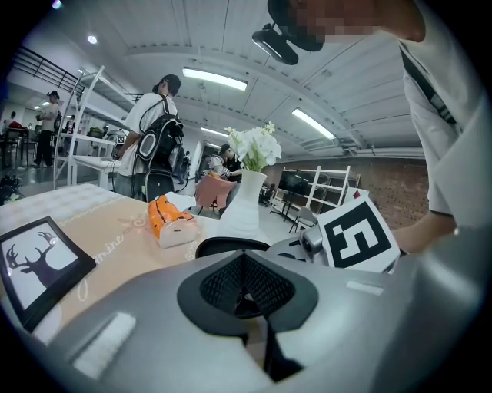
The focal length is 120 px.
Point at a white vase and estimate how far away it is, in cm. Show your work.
Location: (240, 221)
Endpoints: (237, 236), (248, 170)
Apparent size = sqrt((248 - 237)^2 + (236 - 170)^2) = 67 px
Actual size: about 14.6 cm
Distance = focal length * actual size / apparent size = 120 * 14.6 / 67 = 26.1 cm
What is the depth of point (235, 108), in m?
3.140
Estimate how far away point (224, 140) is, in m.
4.964
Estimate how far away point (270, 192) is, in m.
5.077
